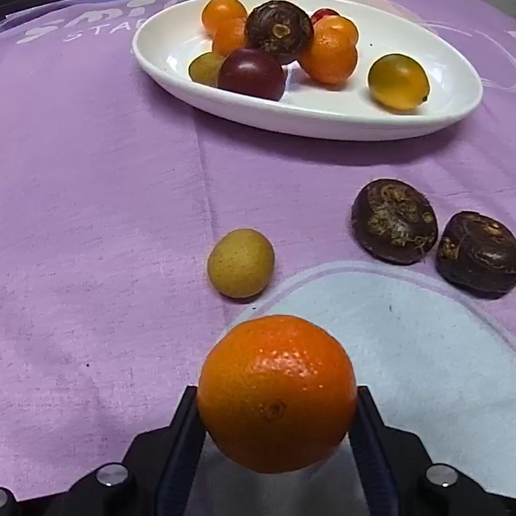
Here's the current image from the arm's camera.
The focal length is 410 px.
Which is smaller in the real world: the orange at (275, 395) or the small yellow fruit at (242, 257)?
Answer:
the small yellow fruit
Centring the white plate at (172, 38) horizontally in the frame: does it need to travel right or left?
Answer:
right
Given that the orange at (275, 395) won't move, must the white plate at (172, 38) go left or right to reach it?
Answer:
right
can you tell me if the orange at (275, 395) is down or up from the white plate at (172, 38) in the picture?
Answer:
down
How do I get the small yellow fruit at (242, 257) to the location of the orange at (275, 395)? Answer in camera directions: left/right, up/down, forward/back. (in millimeters)
Answer:
right: 12 millimeters / down: 38 millimeters / back: 56 millimeters
would the orange at (275, 395) travel farther from the camera or closer to it on its way to the white plate at (172, 38)?
Answer:
farther
